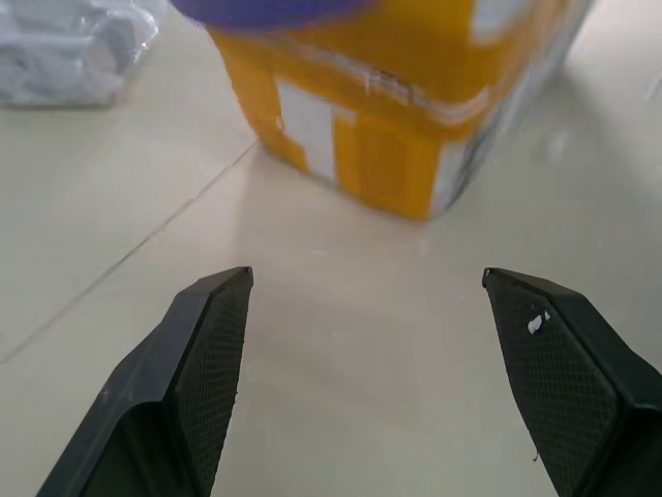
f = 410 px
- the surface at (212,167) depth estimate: 0.295 m
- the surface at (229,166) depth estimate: 0.294 m
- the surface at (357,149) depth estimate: 0.221 m
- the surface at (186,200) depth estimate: 0.283 m
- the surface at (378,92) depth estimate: 0.174 m
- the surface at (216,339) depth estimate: 0.075 m
